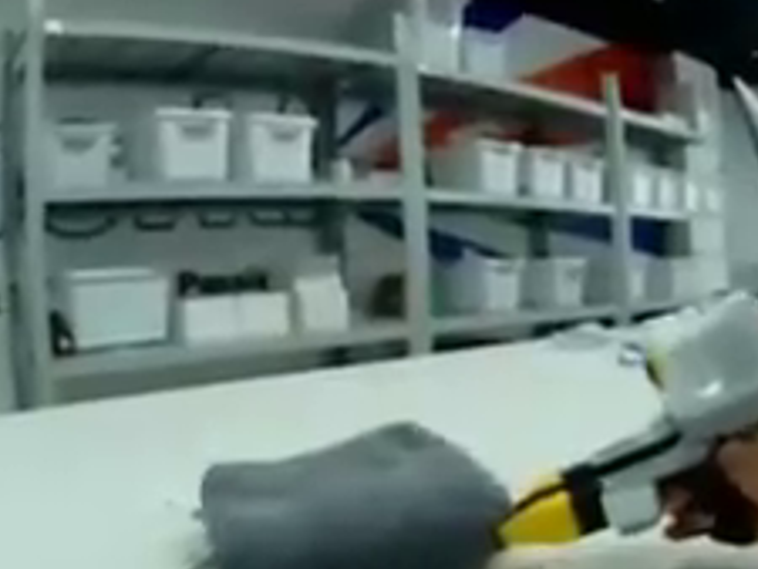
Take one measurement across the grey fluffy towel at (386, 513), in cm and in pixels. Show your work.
True span: about 18.3 cm
Endpoints: (214, 553), (500, 488)
Span in the image = sqrt((500 - 214)^2 + (553 - 488)^2) = 293 px
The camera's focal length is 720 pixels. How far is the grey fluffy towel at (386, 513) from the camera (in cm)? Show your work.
Distance = focal length * true span / span in the image = 720 * 18.3 / 293 = 45.0 cm
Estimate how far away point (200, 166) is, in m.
2.298
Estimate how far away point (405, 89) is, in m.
2.714
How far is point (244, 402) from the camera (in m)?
1.097
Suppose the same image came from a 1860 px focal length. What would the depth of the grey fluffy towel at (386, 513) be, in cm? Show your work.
Distance = focal length * true span / span in the image = 1860 * 18.3 / 293 = 116.2 cm
